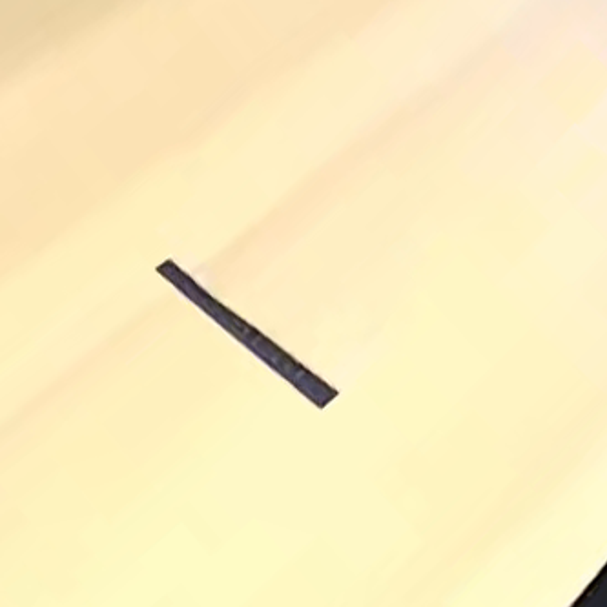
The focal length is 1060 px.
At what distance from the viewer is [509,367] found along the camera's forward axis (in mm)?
625

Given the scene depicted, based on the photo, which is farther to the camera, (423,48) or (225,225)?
(225,225)

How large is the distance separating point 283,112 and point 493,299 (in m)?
0.17

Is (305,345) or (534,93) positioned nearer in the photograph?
(534,93)

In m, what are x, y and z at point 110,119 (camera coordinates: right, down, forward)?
(-0.122, -0.116, 0.669)

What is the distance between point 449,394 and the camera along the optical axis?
0.64 m

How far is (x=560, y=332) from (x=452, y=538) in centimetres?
14.2

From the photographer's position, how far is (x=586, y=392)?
60.5 cm

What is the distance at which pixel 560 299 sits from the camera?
1.985 ft

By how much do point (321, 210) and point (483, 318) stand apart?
12.1 centimetres

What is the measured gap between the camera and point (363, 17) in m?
0.61

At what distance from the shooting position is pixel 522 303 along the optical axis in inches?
24.30

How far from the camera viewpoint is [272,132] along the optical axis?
0.65 metres

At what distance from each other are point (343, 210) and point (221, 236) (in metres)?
0.08

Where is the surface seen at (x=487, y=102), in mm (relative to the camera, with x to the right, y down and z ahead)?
(104, -113, 593)

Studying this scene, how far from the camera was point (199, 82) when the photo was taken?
2.148ft

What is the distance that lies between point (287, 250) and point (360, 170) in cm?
7.1

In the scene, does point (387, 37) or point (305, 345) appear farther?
point (305, 345)

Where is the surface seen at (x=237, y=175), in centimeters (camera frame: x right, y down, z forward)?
(-4.1, -8.0, 66.6)

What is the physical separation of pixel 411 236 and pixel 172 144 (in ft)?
0.53

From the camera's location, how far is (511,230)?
610mm
